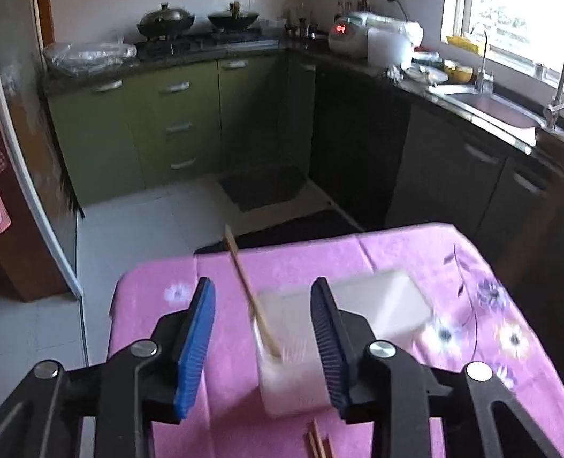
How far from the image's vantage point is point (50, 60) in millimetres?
1139

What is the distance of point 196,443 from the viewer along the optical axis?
0.293m

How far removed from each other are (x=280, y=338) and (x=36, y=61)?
169.7 centimetres

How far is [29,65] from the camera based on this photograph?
999mm

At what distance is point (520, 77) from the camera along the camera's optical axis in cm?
104.4

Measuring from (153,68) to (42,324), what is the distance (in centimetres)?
131.4

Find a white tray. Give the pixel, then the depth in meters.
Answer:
(388, 300), 0.266 meters

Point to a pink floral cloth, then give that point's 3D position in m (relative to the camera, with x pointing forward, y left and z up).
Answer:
(468,278), at (0.484, -0.312, -0.086)

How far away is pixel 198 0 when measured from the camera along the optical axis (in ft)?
5.473

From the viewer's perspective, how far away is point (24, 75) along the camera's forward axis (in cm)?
93.8

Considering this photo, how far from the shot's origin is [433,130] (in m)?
0.996

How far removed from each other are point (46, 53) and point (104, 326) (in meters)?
1.326

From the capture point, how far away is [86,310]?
1227 mm

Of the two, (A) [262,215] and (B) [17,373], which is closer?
(B) [17,373]

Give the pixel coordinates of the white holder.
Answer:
(291, 383)

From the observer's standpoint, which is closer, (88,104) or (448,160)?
(448,160)

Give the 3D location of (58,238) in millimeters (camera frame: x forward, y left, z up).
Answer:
(1160, 941, -57)

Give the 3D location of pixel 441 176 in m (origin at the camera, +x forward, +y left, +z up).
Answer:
(1.030, -0.552, 0.173)

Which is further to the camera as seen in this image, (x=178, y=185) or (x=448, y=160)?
(x=178, y=185)

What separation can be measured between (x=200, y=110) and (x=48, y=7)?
119.9 centimetres
